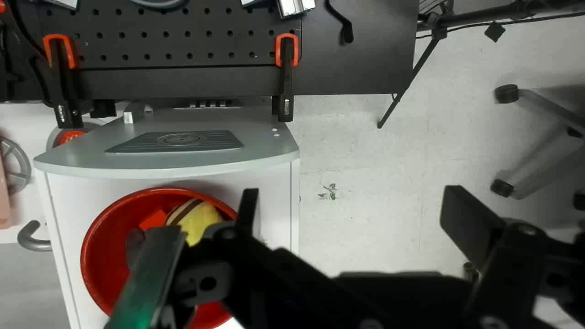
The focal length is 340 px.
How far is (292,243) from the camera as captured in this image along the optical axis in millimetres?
371

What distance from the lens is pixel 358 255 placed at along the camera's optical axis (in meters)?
1.362

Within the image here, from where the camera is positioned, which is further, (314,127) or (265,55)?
(314,127)

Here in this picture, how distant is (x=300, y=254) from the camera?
133.6 centimetres

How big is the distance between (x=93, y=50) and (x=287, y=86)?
0.775ft

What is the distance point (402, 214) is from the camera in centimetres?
132.4

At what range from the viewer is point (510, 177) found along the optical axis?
1322 mm

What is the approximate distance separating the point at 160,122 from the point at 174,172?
23.1cm

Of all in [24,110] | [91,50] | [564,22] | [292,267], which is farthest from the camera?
[564,22]

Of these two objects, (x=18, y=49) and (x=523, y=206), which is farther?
(x=523, y=206)

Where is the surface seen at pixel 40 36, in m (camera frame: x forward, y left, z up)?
(0.397, 0.297, 0.151)

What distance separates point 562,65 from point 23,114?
1.610 metres

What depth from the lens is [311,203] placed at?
1267mm

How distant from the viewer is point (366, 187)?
4.160 feet

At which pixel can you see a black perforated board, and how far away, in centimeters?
(155, 45), 40.6 centimeters

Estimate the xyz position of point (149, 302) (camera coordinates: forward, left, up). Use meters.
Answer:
(0.083, 0.035, -0.034)

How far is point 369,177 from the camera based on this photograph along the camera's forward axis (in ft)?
4.124

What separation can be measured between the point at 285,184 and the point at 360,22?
23.9 cm
